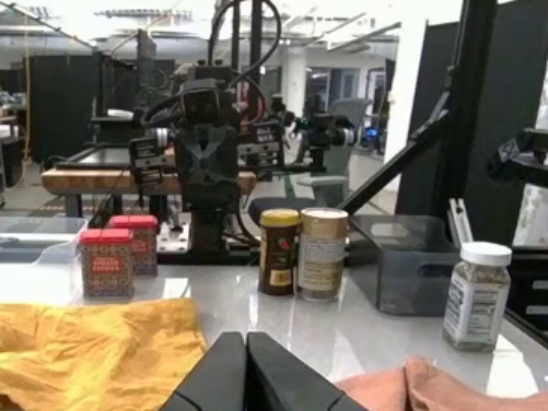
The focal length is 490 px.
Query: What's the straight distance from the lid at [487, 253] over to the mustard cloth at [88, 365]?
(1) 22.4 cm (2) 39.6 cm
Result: 2
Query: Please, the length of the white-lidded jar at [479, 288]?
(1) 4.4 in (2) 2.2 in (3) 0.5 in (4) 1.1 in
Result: 1
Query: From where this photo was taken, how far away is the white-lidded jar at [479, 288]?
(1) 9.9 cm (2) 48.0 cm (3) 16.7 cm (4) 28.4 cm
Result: 2
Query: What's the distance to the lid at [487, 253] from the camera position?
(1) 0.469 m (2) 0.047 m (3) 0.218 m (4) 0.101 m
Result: 1
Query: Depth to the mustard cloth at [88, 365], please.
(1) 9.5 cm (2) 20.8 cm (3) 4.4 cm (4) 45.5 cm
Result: 4
